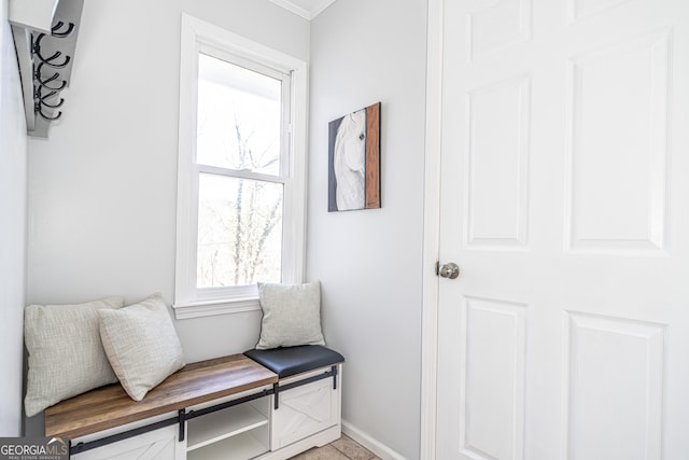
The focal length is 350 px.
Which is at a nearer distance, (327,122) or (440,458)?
(440,458)

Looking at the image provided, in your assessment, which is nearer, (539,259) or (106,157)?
(539,259)

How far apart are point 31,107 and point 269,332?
1.51 meters

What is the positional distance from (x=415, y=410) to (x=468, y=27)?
1.79 meters

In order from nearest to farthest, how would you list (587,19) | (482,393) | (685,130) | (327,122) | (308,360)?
(685,130) → (587,19) → (482,393) → (308,360) → (327,122)

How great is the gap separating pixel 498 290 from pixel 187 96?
1.85 m

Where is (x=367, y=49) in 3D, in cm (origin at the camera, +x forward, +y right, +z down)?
(202, 13, -103)

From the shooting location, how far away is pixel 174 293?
1893 millimetres

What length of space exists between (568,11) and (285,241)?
1834 millimetres

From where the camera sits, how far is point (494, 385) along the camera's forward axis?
1.43 metres

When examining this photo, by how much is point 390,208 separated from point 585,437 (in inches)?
47.4

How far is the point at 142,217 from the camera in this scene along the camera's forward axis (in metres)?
1.80

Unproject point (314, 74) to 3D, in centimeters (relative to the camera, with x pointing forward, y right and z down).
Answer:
(240, -20, -105)

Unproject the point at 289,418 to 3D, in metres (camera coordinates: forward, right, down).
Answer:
(1.84, -0.29, 0.98)

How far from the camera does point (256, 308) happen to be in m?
2.20

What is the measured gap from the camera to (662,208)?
106 cm

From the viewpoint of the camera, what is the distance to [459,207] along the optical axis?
61.5 inches

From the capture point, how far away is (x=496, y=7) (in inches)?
57.2

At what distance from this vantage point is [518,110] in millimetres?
1378

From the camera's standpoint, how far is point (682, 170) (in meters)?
1.03

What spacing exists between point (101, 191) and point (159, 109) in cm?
52

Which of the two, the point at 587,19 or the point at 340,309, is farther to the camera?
the point at 340,309

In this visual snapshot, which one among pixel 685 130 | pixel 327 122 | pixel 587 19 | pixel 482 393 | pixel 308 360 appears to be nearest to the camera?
pixel 685 130
